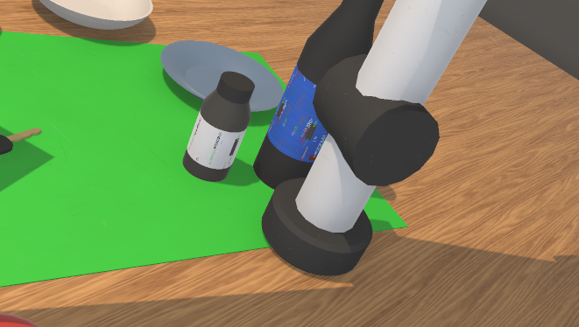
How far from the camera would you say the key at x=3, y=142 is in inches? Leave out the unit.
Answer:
19.8
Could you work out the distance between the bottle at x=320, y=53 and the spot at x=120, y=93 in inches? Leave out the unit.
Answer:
8.7
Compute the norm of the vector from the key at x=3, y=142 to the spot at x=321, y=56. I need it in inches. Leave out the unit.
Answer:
10.4
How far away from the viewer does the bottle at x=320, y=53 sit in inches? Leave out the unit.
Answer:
20.6
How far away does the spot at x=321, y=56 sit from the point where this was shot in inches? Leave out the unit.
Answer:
20.6
